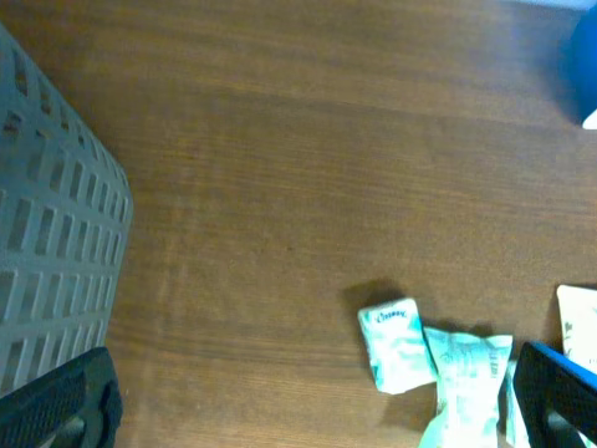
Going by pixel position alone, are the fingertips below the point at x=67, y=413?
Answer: no
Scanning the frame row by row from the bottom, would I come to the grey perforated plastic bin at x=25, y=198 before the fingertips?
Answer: no
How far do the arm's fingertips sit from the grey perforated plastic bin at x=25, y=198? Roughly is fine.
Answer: roughly 19 centimeters
